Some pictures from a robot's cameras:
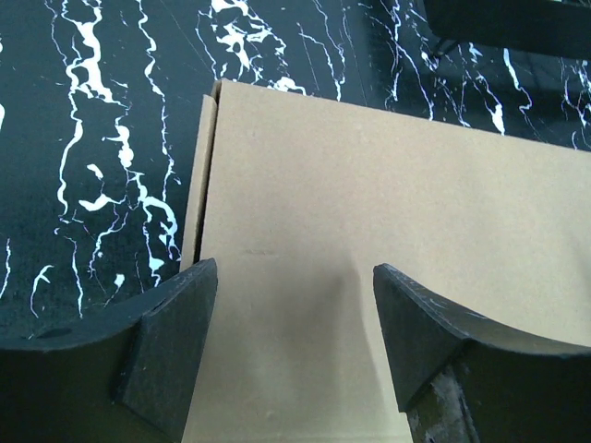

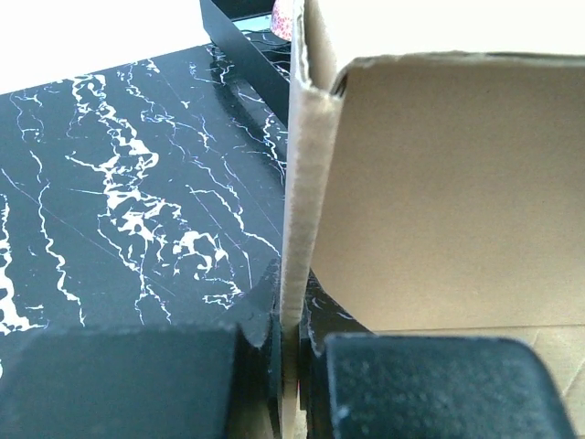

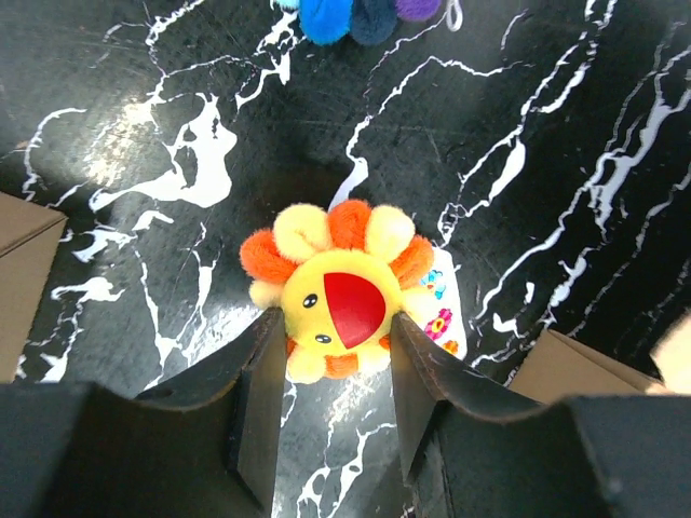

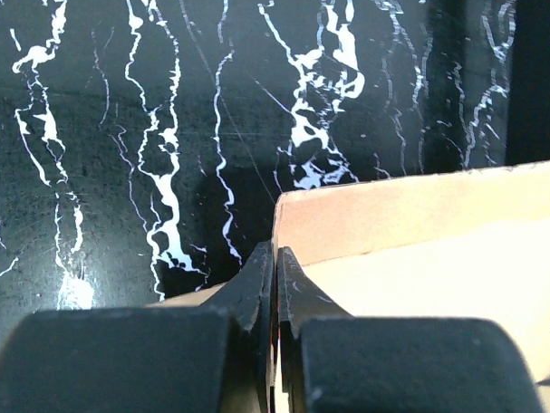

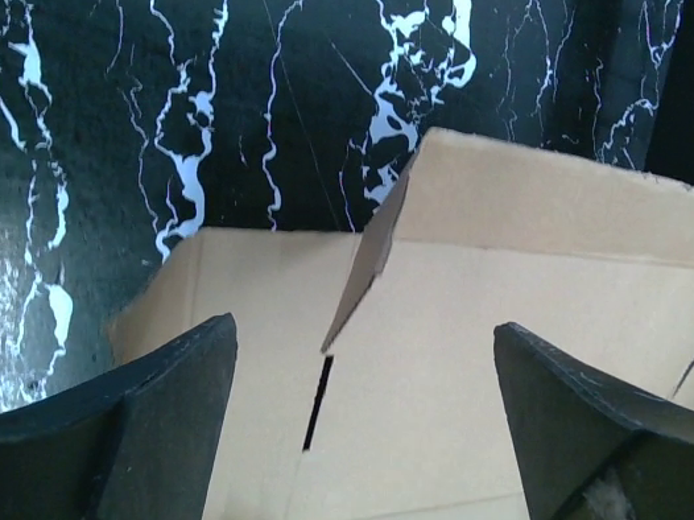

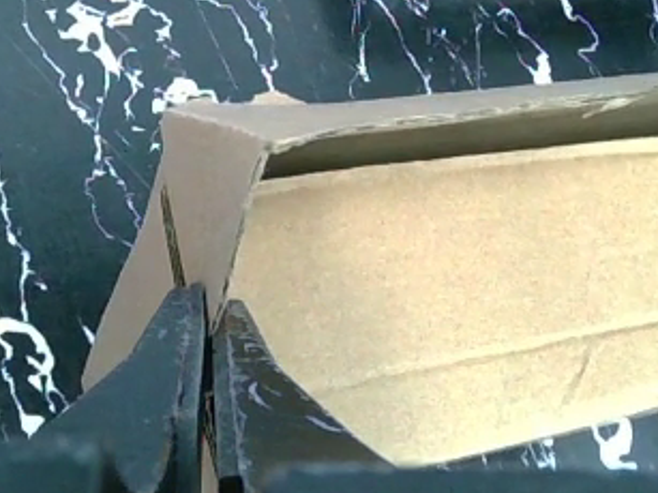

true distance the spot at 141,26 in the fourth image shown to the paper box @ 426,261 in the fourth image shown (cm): 23
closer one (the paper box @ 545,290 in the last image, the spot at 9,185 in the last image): paper box @ 545,290 in the last image
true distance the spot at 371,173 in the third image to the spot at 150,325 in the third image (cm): 11
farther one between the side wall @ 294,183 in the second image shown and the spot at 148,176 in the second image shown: spot at 148,176 in the second image shown
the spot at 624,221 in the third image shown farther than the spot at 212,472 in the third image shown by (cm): 14
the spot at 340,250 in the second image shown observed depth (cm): 15
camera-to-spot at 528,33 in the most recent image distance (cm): 45
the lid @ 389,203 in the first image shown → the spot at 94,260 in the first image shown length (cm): 16
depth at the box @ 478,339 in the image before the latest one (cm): 26
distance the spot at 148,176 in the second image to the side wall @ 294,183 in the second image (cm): 30
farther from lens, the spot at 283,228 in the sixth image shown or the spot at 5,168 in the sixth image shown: spot at 5,168 in the sixth image shown
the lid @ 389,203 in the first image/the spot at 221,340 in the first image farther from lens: lid @ 389,203 in the first image
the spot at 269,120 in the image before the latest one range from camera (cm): 24
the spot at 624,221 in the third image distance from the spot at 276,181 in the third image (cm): 18
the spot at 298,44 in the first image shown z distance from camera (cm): 28
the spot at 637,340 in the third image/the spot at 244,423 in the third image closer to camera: spot at 244,423 in the third image
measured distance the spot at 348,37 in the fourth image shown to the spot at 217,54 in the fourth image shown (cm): 10
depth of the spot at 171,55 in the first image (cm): 25
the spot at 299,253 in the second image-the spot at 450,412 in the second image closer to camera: spot at 450,412 in the second image
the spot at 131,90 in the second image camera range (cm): 42
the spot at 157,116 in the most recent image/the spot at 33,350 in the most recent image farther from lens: spot at 157,116 in the most recent image
